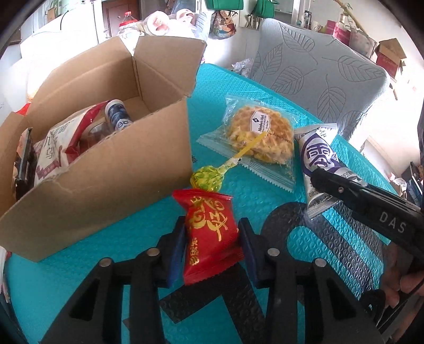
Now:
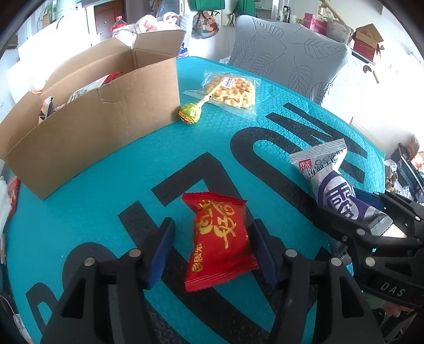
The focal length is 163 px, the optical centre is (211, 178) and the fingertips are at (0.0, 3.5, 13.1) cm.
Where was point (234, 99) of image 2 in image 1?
[269, 153]
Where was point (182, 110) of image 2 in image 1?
[197, 180]
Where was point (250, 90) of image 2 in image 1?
[289, 136]
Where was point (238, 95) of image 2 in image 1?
[274, 148]
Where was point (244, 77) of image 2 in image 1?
[277, 107]
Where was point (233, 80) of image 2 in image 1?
[267, 117]
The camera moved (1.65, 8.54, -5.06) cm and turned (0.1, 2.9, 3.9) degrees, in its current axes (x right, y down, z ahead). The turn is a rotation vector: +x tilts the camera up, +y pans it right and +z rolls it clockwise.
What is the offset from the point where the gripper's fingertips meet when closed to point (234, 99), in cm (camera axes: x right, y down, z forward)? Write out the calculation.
Same point in image 1: (269, 153)
Lens distortion: too large to triangulate
Depth by eye ≈ 21.5 cm
Right of the camera ≈ 3.4 cm
Down from the camera ≈ -11.6 cm
From the fingertips = (right, down, depth) − fingertips = (3.4, -11.6, 21.5) − (0.0, 3.5, 13.1) = (3.4, -15.1, 8.4) cm
Would the fingertips close on that exact spot? no
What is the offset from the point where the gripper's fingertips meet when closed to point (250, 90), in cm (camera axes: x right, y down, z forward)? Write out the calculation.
Same point in image 1: (289, 136)
Lens distortion: too large to triangulate
Depth by eye ≈ 22.3 cm
Right of the camera ≈ 6.1 cm
Down from the camera ≈ -14.0 cm
From the fingertips = (right, down, depth) − fingertips = (6.1, -14.0, 22.3) − (0.0, 3.5, 13.1) = (6.1, -17.5, 9.2) cm
Would the fingertips close on that exact spot? no
